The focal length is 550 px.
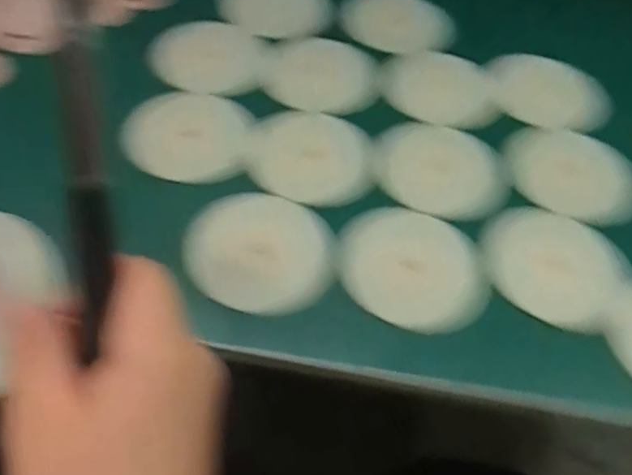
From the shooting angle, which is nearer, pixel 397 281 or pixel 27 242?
pixel 27 242

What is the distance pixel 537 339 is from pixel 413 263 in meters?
0.090

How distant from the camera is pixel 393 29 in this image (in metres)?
0.487

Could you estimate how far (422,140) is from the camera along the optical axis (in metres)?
0.418

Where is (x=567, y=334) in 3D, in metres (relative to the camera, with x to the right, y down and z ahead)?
(0.157, 0.061, 0.343)

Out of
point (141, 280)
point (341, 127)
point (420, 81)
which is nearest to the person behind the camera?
point (141, 280)

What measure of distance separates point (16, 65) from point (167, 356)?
365 millimetres

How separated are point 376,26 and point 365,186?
18.0 cm

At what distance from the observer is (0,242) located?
9.96 inches

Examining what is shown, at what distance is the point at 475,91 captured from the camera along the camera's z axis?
1.502ft

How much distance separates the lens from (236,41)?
1.567ft

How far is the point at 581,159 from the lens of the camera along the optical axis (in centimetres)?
41.6

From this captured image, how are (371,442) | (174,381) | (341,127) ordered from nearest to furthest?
(174,381) → (341,127) → (371,442)

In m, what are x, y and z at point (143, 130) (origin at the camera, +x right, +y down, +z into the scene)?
(-0.124, -0.077, 0.394)

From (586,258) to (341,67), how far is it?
250 millimetres

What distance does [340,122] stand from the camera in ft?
1.375

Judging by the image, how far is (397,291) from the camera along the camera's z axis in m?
0.353

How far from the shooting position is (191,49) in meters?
0.472

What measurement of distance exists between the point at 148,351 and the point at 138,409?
21 mm

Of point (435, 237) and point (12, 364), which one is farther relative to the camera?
point (435, 237)

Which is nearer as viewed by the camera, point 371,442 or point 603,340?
point 603,340

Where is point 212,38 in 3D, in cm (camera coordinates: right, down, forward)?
(-9.0, -17.2, 47.6)

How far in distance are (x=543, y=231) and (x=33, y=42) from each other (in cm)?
42.4
